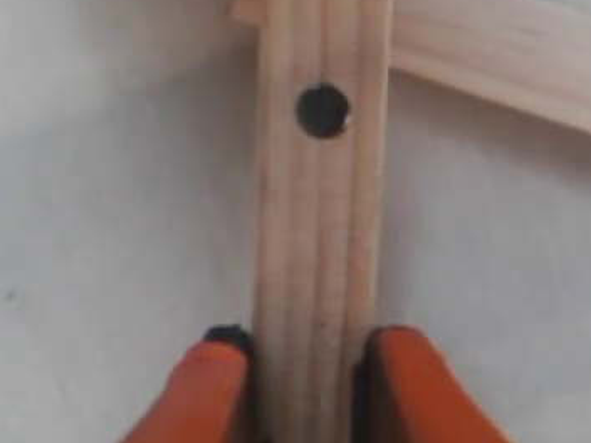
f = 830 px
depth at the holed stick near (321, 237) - 11cm
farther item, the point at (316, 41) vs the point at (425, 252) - the point at (425, 252)
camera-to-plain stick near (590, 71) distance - 13cm
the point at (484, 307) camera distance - 14cm
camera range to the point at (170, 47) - 13cm
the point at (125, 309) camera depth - 14cm
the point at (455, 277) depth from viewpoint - 14cm
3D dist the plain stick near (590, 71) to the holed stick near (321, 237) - 6cm
